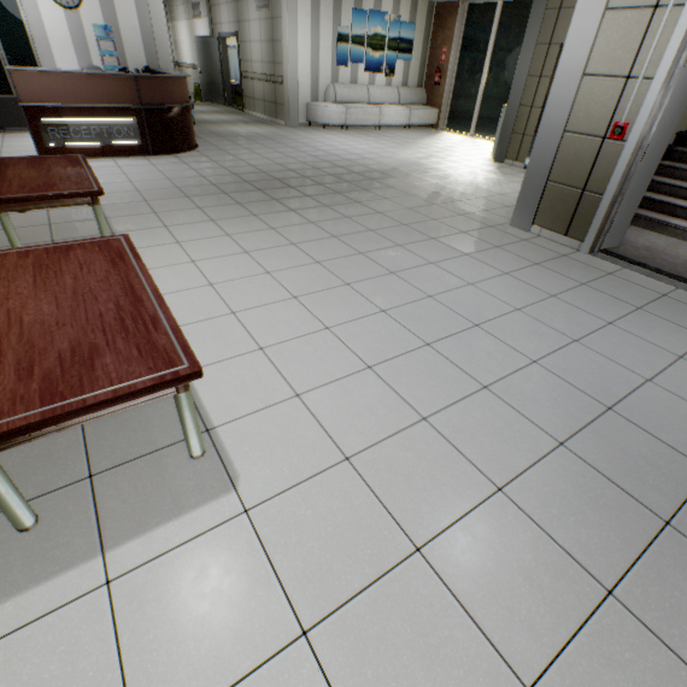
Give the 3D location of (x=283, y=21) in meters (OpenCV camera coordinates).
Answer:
(-1.52, -8.27, 9.84)

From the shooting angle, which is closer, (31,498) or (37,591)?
(37,591)

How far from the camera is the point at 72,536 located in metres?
1.49

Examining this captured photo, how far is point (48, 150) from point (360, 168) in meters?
5.02

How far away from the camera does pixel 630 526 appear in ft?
5.34

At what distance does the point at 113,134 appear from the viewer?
251 inches

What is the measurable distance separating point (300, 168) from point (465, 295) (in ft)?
15.9

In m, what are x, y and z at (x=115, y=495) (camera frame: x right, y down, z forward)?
(-0.95, 0.63, 1.63)

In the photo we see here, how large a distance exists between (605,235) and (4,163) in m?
6.20

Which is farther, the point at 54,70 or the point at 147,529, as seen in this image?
the point at 54,70

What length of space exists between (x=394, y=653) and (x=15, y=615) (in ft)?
4.04

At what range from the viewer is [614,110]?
3635 millimetres

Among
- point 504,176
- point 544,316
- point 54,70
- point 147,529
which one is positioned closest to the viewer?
point 147,529

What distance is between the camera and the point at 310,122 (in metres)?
11.3

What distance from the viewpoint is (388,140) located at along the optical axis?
10187 mm

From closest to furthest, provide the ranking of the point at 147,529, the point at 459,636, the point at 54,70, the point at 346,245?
the point at 459,636 → the point at 147,529 → the point at 346,245 → the point at 54,70

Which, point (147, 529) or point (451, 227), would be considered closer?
point (147, 529)

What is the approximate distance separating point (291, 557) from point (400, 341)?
156 cm

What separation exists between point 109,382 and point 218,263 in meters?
2.27

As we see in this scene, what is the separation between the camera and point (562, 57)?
3846 millimetres

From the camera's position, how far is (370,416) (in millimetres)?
2068

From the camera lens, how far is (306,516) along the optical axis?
1.60 m

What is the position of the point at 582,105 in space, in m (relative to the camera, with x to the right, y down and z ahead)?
(2.44, -2.42, 3.84)
